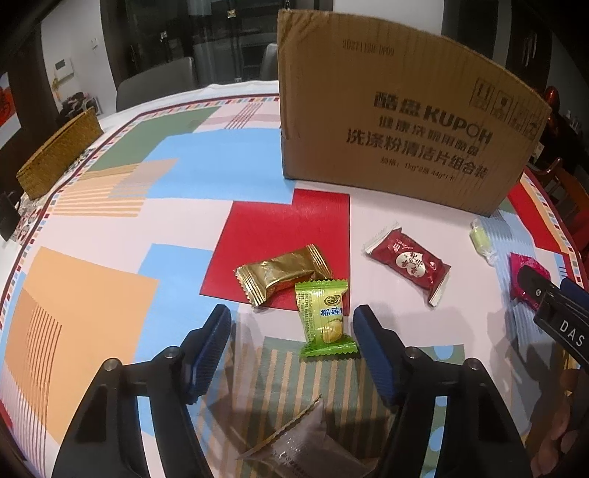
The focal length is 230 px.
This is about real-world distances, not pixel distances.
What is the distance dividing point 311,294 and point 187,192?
154mm

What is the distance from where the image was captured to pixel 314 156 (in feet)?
0.575

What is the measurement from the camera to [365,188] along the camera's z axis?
0.635ft

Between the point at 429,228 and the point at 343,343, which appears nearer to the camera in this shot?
the point at 343,343

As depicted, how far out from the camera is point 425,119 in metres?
0.123

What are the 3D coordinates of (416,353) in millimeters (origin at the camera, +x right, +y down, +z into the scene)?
(49, 40, 72)

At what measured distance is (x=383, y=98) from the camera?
0.393 ft

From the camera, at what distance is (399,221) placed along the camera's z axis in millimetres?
173

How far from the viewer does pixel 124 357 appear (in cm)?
11.0

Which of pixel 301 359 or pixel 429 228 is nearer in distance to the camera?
pixel 301 359

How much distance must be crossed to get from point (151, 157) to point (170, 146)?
0.107 feet

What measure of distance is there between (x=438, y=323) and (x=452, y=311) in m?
0.017

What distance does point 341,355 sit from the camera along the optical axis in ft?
0.383

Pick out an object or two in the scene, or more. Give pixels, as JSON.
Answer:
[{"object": "patterned tablecloth", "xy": [91, 294]}]

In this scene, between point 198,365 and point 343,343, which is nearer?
point 198,365

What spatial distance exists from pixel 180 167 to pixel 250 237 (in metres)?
0.144

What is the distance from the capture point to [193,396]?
0.061 metres

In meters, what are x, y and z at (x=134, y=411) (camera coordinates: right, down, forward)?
(-0.058, 0.059, 0.052)
